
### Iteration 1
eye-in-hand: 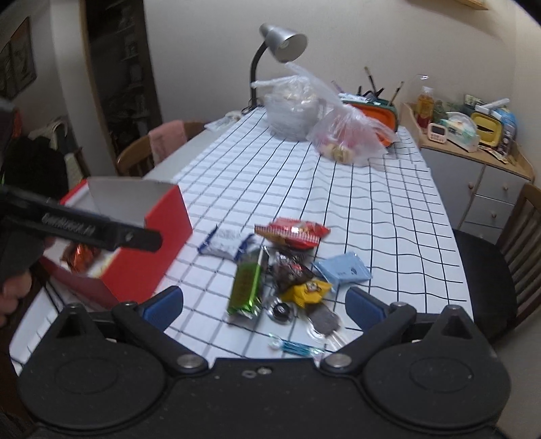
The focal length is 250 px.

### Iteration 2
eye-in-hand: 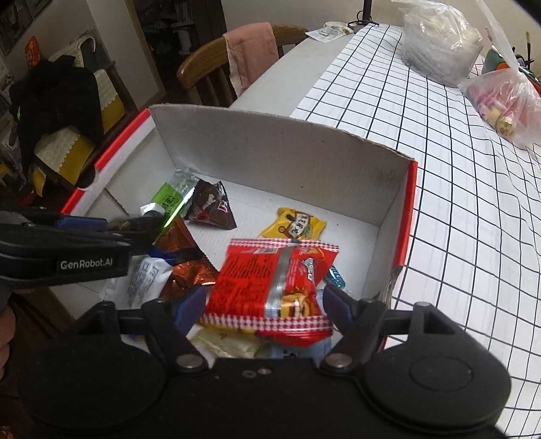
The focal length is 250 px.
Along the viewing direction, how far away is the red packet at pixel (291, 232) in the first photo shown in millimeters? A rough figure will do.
371

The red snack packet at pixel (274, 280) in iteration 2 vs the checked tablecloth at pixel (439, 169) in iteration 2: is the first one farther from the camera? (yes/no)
No.

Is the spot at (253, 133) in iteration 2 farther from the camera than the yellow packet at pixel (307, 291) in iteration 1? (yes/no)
No.

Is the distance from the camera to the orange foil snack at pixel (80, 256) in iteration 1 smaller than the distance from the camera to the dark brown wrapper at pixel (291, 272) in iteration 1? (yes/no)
No.

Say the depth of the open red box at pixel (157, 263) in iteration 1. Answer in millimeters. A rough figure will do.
362

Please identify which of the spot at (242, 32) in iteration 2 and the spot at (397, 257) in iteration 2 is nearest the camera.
spot at (397, 257) in iteration 2

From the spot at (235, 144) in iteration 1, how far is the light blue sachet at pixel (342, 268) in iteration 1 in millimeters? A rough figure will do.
566

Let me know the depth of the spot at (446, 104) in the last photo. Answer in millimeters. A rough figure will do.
367

